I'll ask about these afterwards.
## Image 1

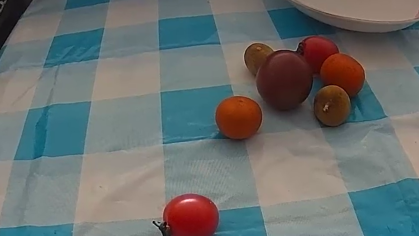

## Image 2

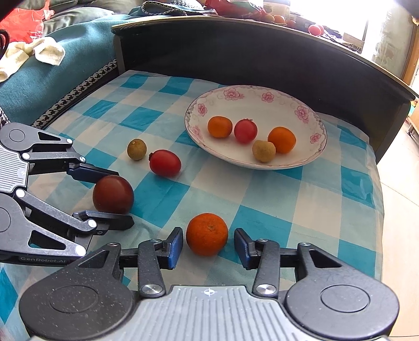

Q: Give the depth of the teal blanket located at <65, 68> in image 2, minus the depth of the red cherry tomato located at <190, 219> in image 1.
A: 79 mm
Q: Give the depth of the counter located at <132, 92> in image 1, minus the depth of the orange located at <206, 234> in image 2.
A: 156 mm
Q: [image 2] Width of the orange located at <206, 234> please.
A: 30 mm
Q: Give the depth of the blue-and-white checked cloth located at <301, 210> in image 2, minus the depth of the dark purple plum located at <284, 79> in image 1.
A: -61 mm
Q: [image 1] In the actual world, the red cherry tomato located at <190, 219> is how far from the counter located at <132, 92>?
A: 137 mm
